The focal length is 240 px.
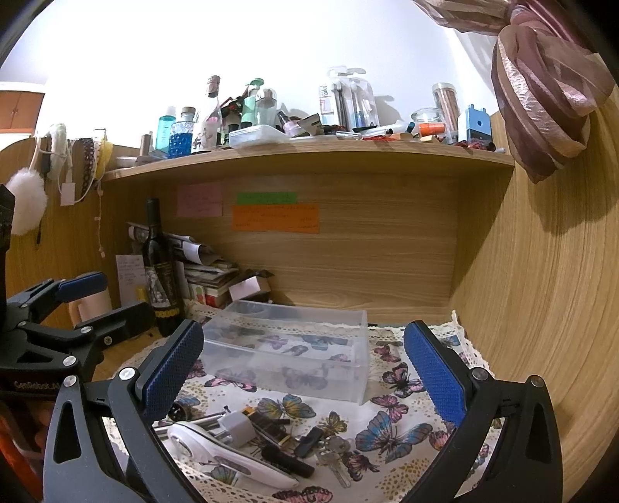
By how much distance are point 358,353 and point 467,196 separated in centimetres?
38.1

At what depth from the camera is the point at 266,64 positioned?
473 millimetres

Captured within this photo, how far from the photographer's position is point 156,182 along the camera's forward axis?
50.2 cm

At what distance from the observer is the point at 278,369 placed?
0.299 m

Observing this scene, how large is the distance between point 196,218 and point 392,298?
0.526m

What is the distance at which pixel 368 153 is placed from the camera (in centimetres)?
28.1

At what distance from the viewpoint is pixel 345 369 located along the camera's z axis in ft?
0.903

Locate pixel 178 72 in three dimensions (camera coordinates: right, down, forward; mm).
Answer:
(-402, -594, 518)

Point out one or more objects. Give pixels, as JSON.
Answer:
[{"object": "wooden wall", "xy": [542, 290]}]

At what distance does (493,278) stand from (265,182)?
49.9cm

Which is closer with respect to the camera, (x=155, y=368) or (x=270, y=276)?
(x=155, y=368)

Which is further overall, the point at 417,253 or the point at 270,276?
the point at 270,276

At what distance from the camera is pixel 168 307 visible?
427 mm

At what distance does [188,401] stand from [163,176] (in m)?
0.430

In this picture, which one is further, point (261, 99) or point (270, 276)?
point (270, 276)

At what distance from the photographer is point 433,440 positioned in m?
0.193

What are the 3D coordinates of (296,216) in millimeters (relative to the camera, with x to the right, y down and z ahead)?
(-16, -92, 527)

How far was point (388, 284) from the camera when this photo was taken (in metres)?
0.515
